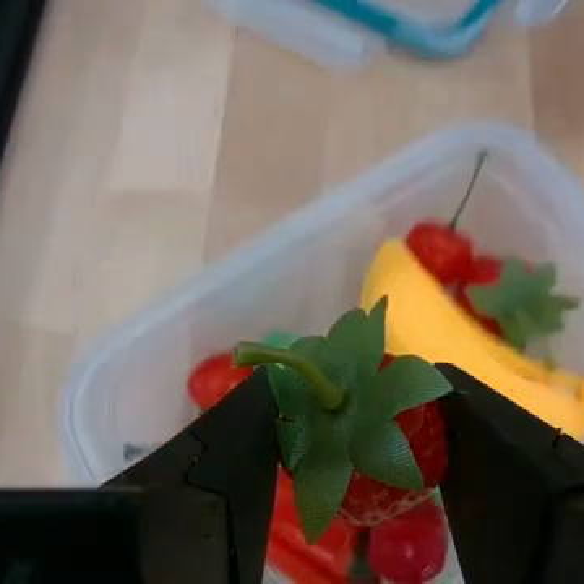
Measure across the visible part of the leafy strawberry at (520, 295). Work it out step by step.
Real size ≈ 2.7 cm
Edge pixels: (501, 269), (549, 335)
Size in the image = √((549 − 501)² + (335 − 269)²) = 82 px
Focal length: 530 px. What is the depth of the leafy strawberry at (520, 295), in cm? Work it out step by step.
Distance = focal length × real size / size in the image = 530 × 2.7 / 82 = 17.5 cm
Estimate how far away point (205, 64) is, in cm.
25.1
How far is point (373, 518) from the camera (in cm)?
9.1
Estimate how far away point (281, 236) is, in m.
0.21
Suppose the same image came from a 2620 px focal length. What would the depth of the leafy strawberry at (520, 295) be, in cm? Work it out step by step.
Distance = focal length × real size / size in the image = 2620 × 2.7 / 82 = 86.3 cm
